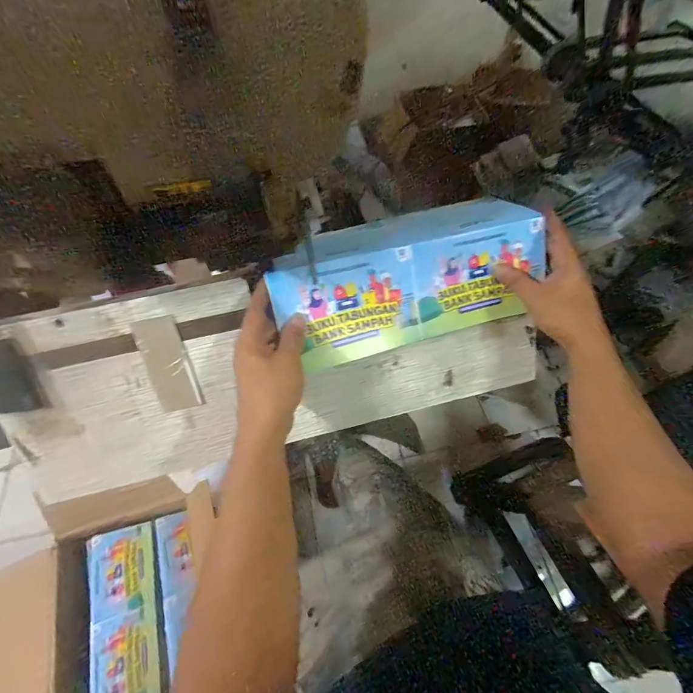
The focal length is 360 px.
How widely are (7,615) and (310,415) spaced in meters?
0.733

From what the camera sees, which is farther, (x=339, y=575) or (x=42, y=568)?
(x=42, y=568)

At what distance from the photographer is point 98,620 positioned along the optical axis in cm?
68.2

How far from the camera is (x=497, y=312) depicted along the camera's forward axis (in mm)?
426

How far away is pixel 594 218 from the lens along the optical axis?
93.8 centimetres

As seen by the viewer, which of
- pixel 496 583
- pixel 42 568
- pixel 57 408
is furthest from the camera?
pixel 42 568

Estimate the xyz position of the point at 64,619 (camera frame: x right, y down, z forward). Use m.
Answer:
(-0.524, 0.508, 0.665)

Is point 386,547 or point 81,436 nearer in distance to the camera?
point 81,436

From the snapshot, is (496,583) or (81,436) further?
(496,583)

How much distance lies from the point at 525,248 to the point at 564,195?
29.18 inches

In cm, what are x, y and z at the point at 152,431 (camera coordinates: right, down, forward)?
(-21.8, 9.5, 40.4)

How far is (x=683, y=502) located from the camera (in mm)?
345

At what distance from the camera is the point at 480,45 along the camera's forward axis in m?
1.428

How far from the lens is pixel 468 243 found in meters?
0.384

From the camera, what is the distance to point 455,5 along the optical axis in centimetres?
147.4

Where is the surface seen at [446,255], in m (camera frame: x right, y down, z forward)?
(0.107, -0.098, 0.385)

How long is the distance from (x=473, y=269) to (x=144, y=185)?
0.354 metres

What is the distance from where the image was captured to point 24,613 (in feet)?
2.128

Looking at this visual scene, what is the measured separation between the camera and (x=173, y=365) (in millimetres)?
380

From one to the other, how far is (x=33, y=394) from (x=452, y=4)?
6.529 ft

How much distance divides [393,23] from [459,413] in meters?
1.761

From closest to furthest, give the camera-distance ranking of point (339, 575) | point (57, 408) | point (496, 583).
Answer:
point (57, 408) → point (496, 583) → point (339, 575)

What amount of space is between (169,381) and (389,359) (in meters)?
0.248
